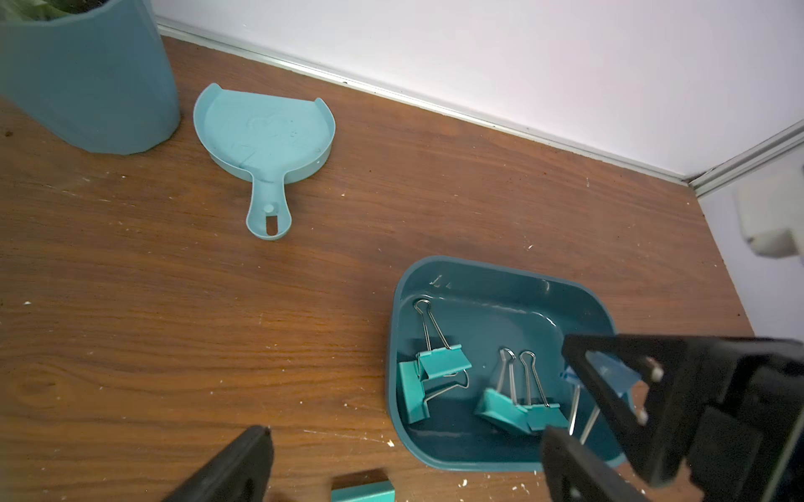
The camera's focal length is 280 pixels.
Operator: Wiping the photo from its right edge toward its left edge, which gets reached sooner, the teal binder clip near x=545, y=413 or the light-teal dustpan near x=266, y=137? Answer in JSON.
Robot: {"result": "the teal binder clip"}
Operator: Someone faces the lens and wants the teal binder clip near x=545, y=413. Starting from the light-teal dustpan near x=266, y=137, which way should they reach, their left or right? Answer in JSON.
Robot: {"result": "left"}
